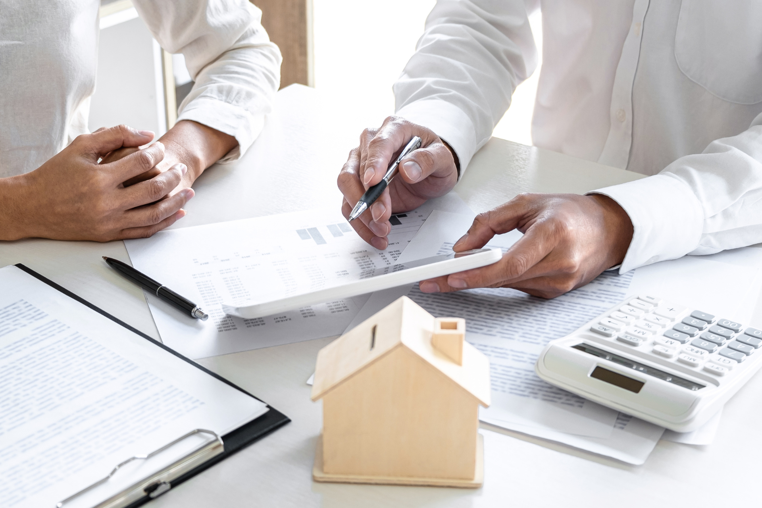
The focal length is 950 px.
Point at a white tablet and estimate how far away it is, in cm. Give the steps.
Pixel: (371, 281)
Edges: (227, 313), (501, 251)
Apparent size = sqrt((501 - 227)**2 + (313 - 251)**2) = 281 px
Real size ~ 20.9 cm
Distance from the camera = focal length * real size / apparent size = 950 * 20.9 / 281 = 70.7 cm
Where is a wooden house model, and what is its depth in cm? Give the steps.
Pixel: (401, 401)
Edges: (380, 482), (424, 310)
Apparent size = sqrt((424 - 380)**2 + (482 - 310)**2) = 178 px
Real size ~ 11.3 cm
Distance from the camera = focal length * real size / apparent size = 950 * 11.3 / 178 = 60.3 cm
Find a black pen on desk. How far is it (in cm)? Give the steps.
Pixel: (157, 289)
Edges: (102, 256), (207, 318)
Apparent size = sqrt((207 - 102)**2 + (318 - 256)**2) = 122 px
Real size ~ 9.9 cm
Distance from the camera = focal length * real size / apparent size = 950 * 9.9 / 122 = 77.1 cm
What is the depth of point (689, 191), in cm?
84.6
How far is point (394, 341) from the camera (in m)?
0.585
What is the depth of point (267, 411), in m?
0.658
